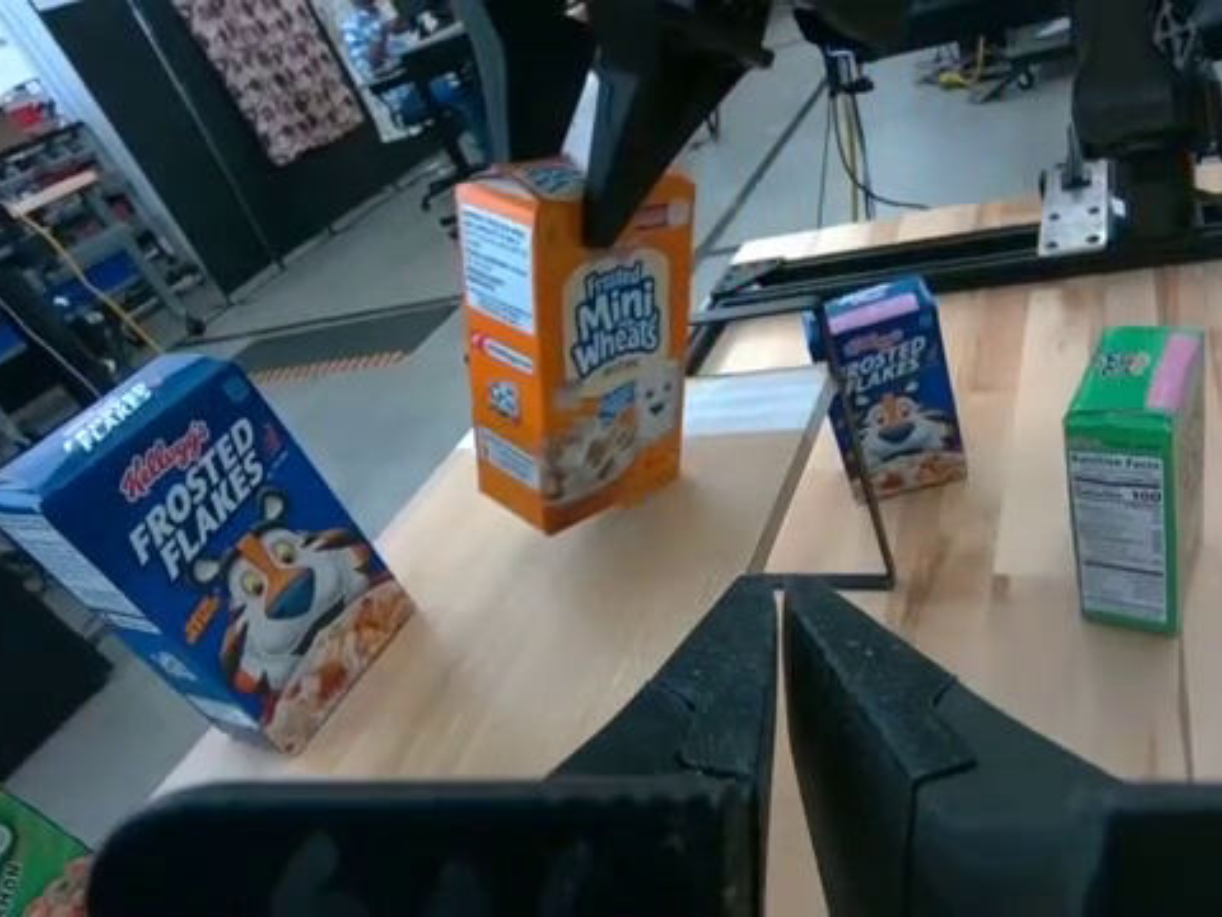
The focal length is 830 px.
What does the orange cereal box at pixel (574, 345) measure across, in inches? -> 3.2 inches
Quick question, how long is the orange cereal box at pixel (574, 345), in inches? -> 5.0 inches
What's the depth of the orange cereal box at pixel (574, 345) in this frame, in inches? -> 11.0 inches
